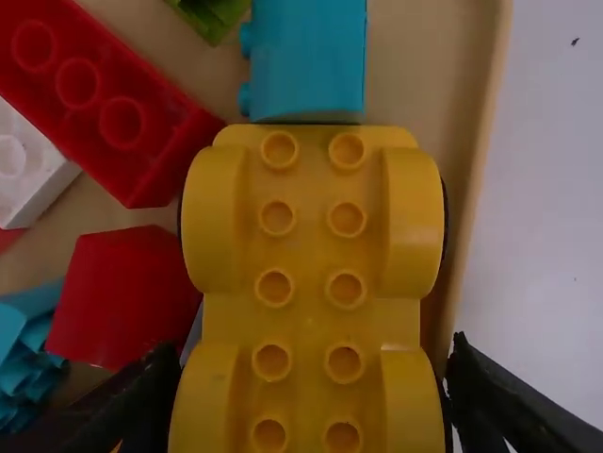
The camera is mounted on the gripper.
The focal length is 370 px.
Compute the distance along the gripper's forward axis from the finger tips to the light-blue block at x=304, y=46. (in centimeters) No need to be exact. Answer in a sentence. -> Looking down the gripper's axis, the fingertips are behind the light-blue block at x=304, y=46 by 2 centimeters.
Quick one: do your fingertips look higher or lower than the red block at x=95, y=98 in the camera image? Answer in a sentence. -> In the camera image, the fingertips appear lower than the red block at x=95, y=98.
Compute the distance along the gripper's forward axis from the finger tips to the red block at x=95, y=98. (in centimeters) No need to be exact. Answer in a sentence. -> Looking down the gripper's axis, the fingertips are behind the red block at x=95, y=98 by 3 centimeters.
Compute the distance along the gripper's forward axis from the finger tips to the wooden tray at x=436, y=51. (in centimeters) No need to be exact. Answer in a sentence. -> Looking down the gripper's axis, the fingertips are behind the wooden tray at x=436, y=51 by 4 centimeters.
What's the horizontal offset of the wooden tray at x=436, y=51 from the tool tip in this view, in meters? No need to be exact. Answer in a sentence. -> Centering the tool tip on the wooden tray at x=436, y=51 calls for a sideways translation of 0.03 meters right.
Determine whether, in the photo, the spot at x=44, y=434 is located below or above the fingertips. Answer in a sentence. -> In the photo, the spot at x=44, y=434 is below the fingertips.
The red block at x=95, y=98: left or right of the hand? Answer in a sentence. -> Relative to my fingers, the red block at x=95, y=98 is on my left.
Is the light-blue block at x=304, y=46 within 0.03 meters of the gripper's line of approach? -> nope
